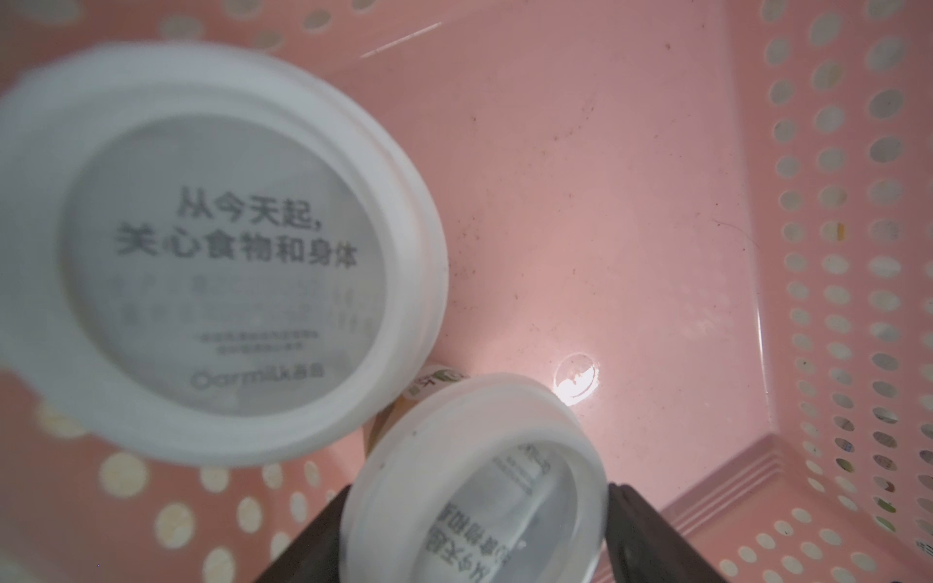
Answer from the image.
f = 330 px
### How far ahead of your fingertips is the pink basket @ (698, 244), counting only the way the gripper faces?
0.095 meters

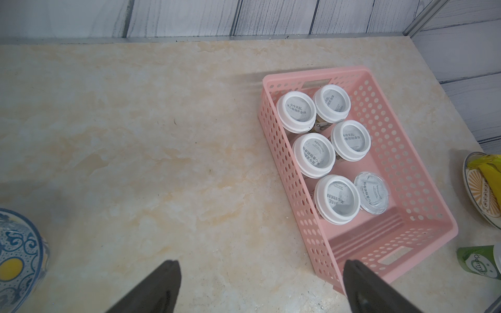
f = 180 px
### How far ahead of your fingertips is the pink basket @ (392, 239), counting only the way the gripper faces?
0.168 meters

